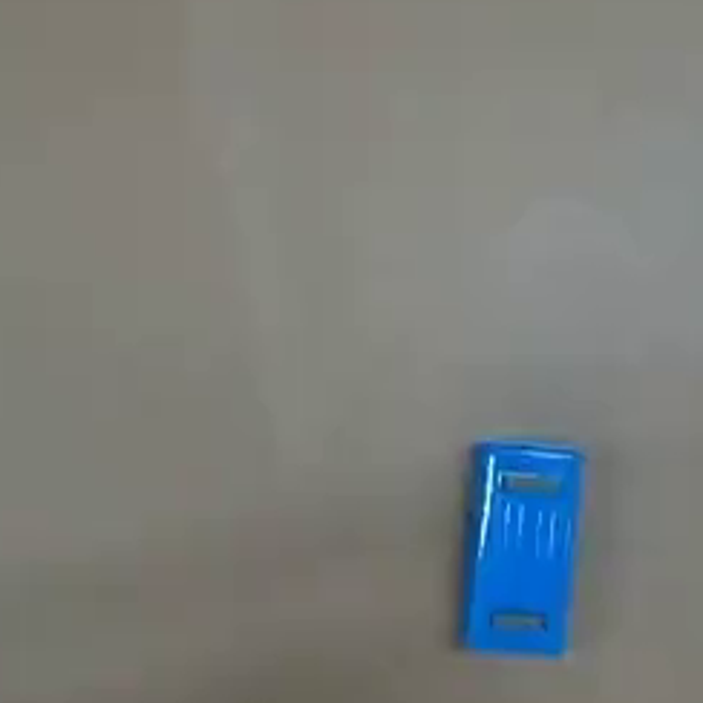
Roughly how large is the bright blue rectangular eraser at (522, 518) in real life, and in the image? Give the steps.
Physical size ~ 10.8 cm
Edges: (512, 651), (529, 442)
Size in pixels = sqrt((529 - 512)**2 + (651 - 442)**2) = 210 px
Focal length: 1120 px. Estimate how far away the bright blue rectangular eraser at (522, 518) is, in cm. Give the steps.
Depth = focal length * physical size / size in pixels = 1120 * 10.8 / 210 = 57.6 cm
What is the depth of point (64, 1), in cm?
58.2
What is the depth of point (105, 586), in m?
0.609
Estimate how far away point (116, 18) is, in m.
0.582
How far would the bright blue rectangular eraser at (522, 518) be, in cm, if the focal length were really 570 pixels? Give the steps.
Depth = focal length * physical size / size in pixels = 570 * 10.8 / 210 = 29.3 cm
